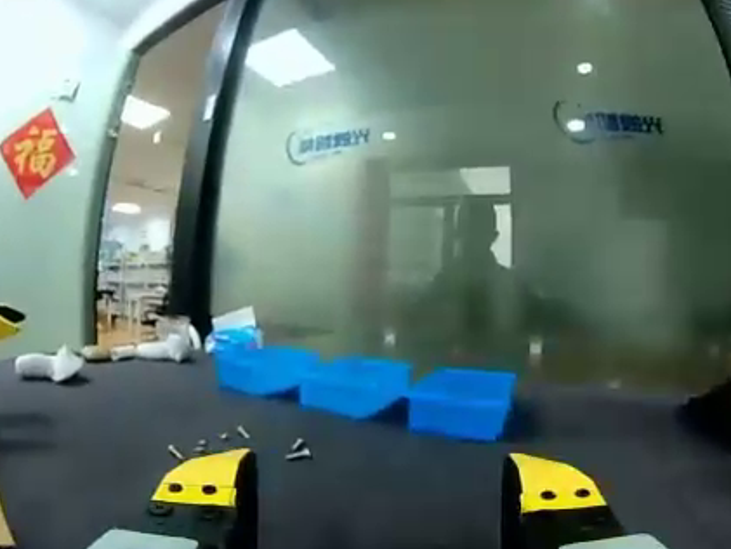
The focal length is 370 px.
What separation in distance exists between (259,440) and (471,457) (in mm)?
228

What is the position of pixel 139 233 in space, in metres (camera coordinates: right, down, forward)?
(-1.023, -0.190, 1.437)

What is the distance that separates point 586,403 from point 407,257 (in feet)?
1.47

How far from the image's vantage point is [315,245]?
0.86m

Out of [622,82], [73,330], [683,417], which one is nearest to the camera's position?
[683,417]

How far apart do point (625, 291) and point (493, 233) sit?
28.2 cm

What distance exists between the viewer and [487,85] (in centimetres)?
69.1

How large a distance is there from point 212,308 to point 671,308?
1.15 meters

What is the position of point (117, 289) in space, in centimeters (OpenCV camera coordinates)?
(-124.7, 6.4, 154.3)

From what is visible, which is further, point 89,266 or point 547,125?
point 89,266

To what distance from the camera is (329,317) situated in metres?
0.84

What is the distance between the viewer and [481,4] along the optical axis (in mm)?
694

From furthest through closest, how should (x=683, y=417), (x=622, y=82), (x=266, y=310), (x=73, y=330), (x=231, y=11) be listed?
(x=73, y=330) → (x=231, y=11) → (x=266, y=310) → (x=622, y=82) → (x=683, y=417)

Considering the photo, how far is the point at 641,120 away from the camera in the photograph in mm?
535

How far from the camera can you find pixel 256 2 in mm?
1073

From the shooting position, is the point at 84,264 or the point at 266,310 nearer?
the point at 266,310

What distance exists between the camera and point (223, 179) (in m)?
1.04

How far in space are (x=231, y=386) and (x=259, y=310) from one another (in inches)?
15.52

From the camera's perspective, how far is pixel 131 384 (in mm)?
494

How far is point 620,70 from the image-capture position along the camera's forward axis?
54.9 centimetres

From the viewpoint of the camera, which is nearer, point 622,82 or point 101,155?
point 622,82

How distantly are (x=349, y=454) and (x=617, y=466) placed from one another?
0.28 meters

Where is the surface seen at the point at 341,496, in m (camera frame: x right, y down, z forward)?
(-0.022, 0.181, 0.262)
